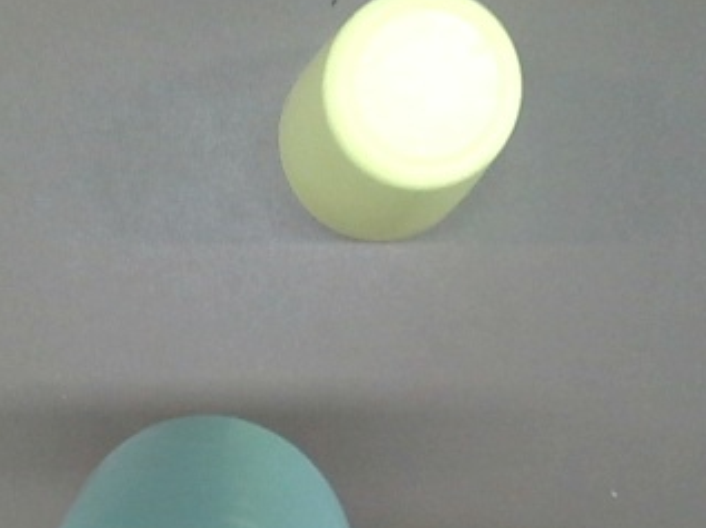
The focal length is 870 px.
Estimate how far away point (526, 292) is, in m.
0.329
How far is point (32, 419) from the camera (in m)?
0.332
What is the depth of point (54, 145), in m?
0.321
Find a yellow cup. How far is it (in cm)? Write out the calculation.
Pixel: (404, 110)
Edges: (321, 49), (479, 176)
Apparent span = sqrt((479 - 321)^2 + (176 - 49)^2) = 203 px
Actual span ≈ 5.8 cm
Depth = focal length * actual span / apparent span = 870 * 5.8 / 203 = 24.9 cm
